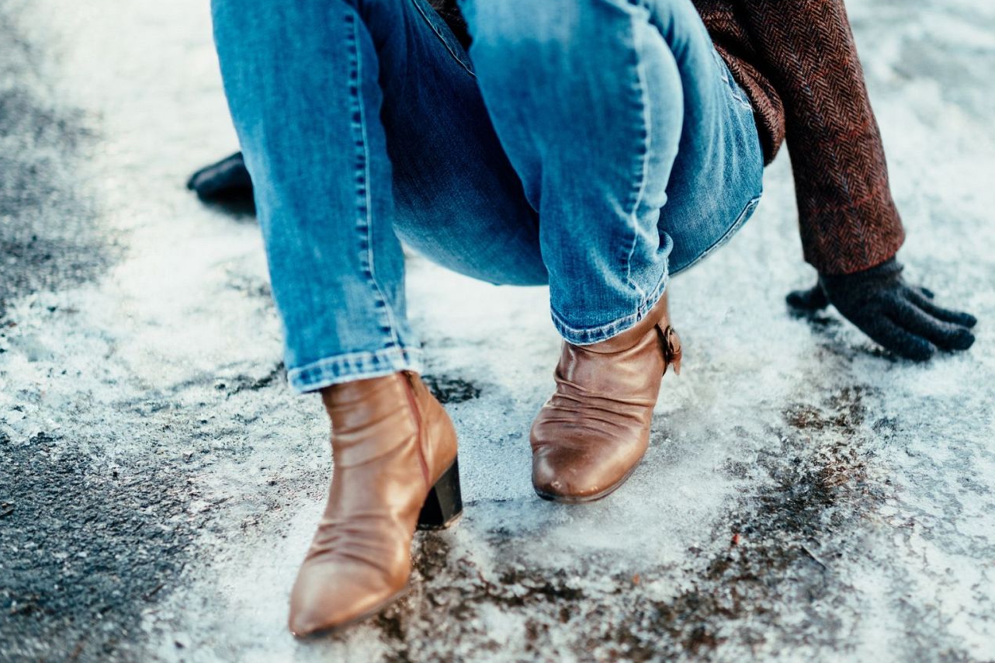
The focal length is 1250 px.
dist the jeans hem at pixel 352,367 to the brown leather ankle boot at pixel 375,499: 10 centimetres
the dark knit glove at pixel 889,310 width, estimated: 8 centimetres
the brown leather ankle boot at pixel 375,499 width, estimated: 10 centimetres
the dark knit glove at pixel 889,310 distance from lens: 130 centimetres
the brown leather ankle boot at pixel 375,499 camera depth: 96 centimetres
